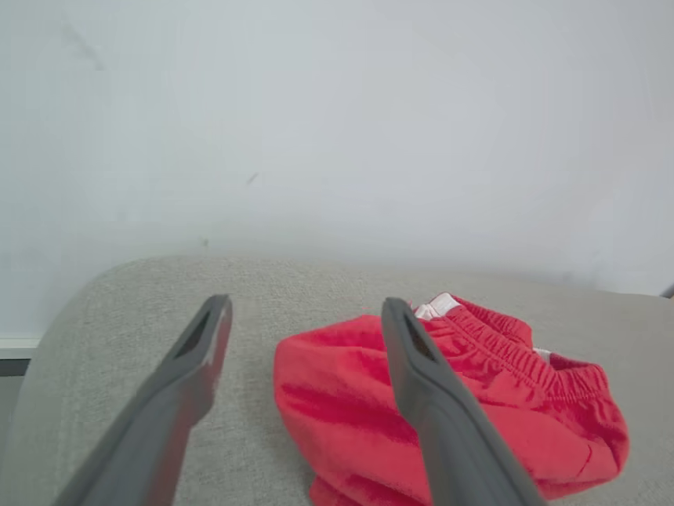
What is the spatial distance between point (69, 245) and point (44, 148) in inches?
4.38

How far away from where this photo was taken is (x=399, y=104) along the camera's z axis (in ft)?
1.336

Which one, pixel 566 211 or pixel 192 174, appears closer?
pixel 192 174

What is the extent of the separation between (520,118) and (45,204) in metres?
0.519

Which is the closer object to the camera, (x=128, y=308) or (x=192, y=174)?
(x=128, y=308)

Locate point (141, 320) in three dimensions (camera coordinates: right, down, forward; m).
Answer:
(-0.135, 0.046, 0.251)

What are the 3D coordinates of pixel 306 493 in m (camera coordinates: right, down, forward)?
(-0.015, 0.116, 0.174)

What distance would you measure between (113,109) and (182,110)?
0.192 feet

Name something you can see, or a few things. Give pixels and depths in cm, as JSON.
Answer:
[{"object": "seat", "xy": [123, 324], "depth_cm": 24.7}]

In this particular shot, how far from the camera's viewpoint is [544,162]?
0.517 m

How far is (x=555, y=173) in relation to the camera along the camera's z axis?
0.536 m

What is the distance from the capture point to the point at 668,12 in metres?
0.426

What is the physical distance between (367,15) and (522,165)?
0.926ft

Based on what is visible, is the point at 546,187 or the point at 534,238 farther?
the point at 534,238

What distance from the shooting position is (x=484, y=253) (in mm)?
603

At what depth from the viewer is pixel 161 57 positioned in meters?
0.314

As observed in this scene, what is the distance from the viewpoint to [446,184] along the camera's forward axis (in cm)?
49.5

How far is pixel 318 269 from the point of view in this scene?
33.0cm
